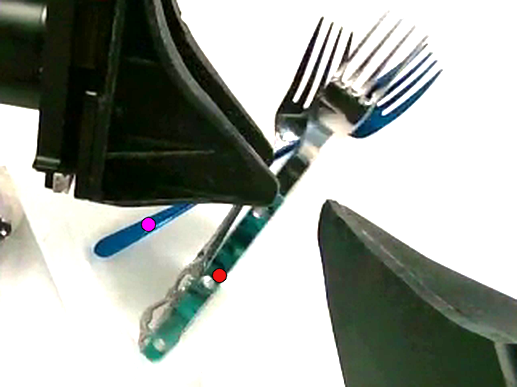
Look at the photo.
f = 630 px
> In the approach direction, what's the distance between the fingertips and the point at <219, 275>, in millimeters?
The point at <219, 275> is 71 millimetres ahead.
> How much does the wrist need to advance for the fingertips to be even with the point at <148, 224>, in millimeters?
117 millimetres forward.
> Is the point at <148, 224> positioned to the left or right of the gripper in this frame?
Should be left.
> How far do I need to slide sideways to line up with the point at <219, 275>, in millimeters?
Estimate: 26 millimetres right.
